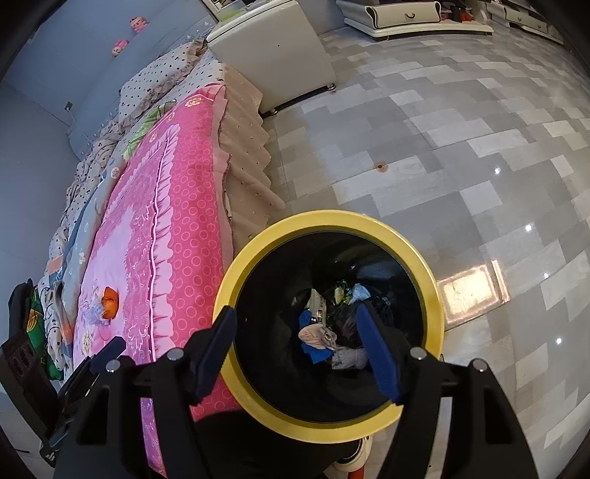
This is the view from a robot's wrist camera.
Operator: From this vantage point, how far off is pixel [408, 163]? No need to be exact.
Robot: 74cm.
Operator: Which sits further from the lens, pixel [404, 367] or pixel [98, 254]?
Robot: Looks like pixel [98, 254].
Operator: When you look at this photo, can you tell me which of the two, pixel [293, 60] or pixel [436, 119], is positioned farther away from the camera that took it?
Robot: Pixel [293, 60].
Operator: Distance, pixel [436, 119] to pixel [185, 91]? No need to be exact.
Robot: My estimate is 110cm.
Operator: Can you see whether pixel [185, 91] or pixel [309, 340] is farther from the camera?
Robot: My answer is pixel [185, 91].
